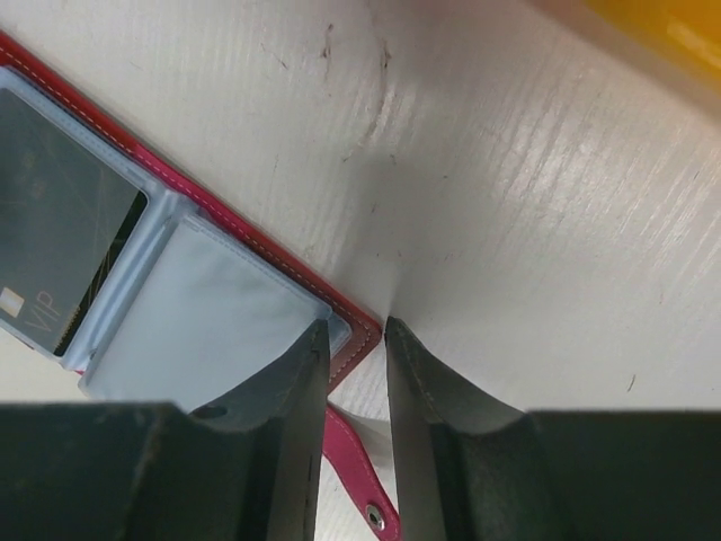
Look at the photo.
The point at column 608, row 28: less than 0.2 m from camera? yes
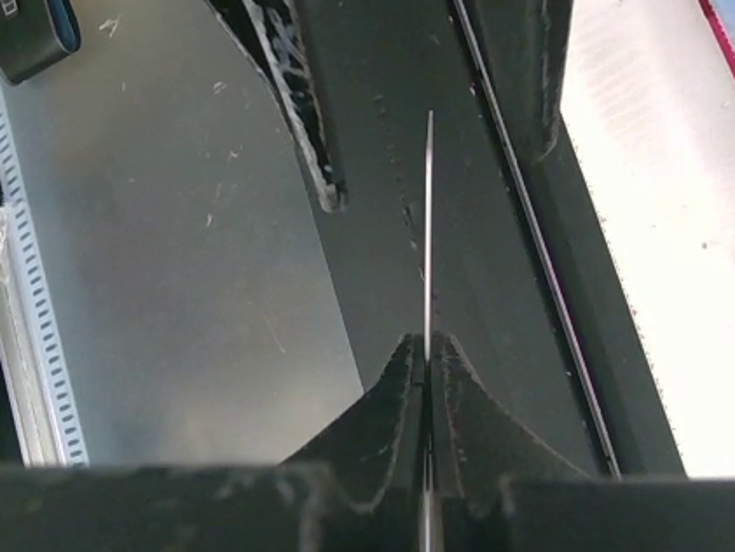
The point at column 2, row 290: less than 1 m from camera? yes
